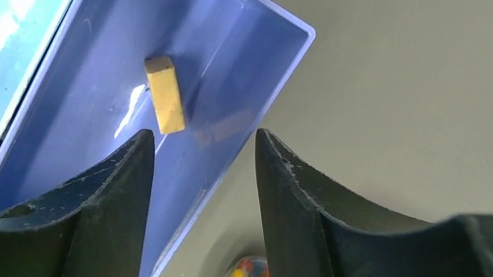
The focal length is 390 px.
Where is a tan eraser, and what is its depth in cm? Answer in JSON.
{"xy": [166, 94], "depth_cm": 17.7}
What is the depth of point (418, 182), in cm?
25.5
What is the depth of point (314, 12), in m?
0.204
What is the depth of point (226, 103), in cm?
16.9
